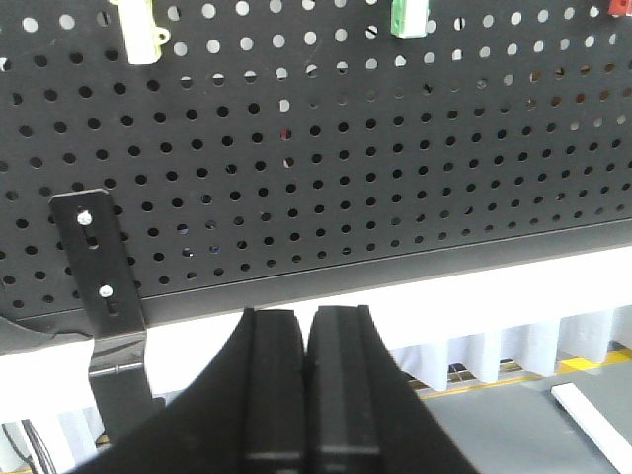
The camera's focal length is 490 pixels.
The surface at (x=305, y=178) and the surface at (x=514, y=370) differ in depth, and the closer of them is the surface at (x=305, y=178).
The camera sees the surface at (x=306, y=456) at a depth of 70 millimeters.
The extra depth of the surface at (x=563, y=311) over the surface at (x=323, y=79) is 70 millimeters.
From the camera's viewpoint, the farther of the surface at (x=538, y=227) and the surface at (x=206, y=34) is the surface at (x=538, y=227).
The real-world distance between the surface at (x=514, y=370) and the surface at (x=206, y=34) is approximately 1411 millimeters.
